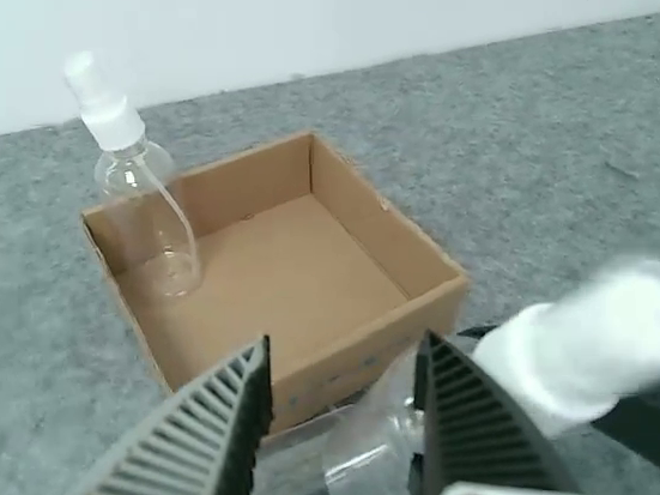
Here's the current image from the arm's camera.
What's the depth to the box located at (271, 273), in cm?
Roughly 40.6 centimetres from the viewpoint.
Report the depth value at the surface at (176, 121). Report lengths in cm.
The surface at (176, 121) sits about 52.7 centimetres away.
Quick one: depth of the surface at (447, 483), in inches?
About 3.2 inches.
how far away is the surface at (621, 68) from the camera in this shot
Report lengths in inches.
Its depth is about 22.3 inches.
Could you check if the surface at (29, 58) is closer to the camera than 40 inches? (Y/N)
Y.
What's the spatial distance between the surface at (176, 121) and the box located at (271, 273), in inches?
They're about 8.4 inches apart.
